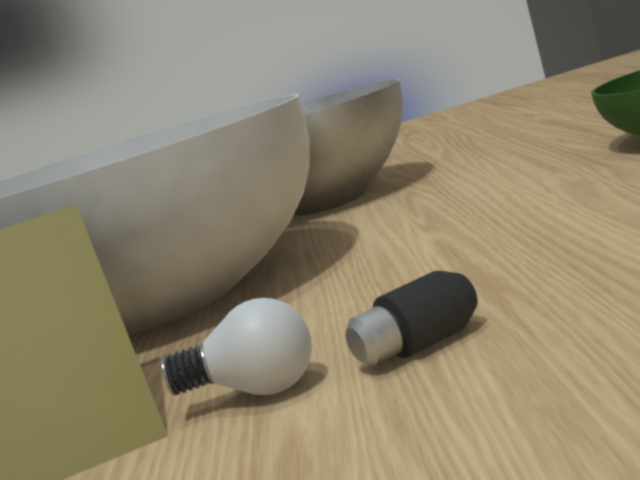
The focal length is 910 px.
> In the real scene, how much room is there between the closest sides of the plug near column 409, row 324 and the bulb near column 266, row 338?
1 centimeter.
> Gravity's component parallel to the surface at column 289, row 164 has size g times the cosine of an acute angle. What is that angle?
16 deg.
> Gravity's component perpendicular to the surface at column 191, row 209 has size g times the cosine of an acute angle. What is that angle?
74 deg.
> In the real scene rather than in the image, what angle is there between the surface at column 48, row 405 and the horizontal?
46 deg.
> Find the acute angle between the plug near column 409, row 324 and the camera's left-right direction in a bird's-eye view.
30 deg.
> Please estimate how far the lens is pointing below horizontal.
12 deg.
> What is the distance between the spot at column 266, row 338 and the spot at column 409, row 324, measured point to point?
4 centimeters.
